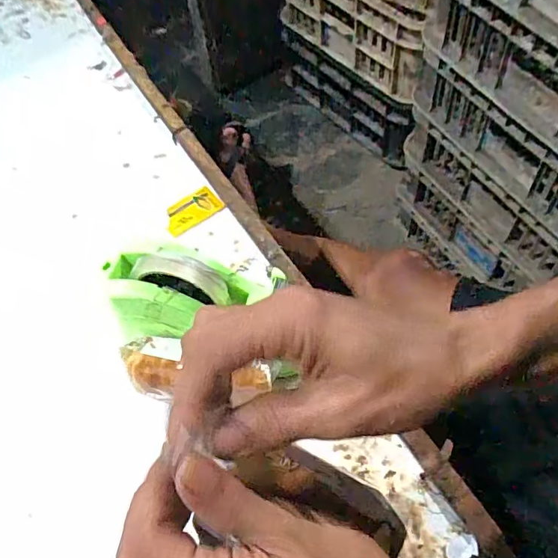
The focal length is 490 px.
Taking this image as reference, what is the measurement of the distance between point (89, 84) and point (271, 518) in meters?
0.790

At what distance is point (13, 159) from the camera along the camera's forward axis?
744mm

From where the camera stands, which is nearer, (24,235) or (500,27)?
(500,27)

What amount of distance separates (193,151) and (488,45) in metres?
0.370

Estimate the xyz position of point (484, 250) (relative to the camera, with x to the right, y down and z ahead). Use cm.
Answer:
(30.3, -3.1, 75.8)

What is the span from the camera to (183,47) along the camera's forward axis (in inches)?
49.26

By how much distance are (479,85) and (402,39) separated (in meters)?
0.305

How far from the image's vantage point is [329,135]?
3.746ft

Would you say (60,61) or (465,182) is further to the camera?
(60,61)

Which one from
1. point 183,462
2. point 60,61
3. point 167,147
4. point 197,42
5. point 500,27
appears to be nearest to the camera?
point 183,462

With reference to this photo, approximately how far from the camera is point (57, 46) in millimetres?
889

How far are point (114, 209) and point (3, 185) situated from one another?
7.14 inches

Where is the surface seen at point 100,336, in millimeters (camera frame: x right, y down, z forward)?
(-194, 69, 531)

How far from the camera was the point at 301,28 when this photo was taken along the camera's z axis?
1117mm

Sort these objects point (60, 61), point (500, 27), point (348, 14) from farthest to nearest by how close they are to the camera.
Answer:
point (348, 14) > point (60, 61) > point (500, 27)

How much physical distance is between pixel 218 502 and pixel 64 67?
2.757 feet

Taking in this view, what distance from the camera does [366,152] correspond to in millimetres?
1105

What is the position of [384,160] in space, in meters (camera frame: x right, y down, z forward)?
(0.213, -0.219, 1.073)

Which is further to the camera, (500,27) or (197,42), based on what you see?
(197,42)

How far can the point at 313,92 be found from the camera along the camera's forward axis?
3.845 ft

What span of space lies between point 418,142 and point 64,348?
588 millimetres

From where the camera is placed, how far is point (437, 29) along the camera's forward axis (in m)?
0.683

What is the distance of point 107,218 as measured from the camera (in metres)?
0.647
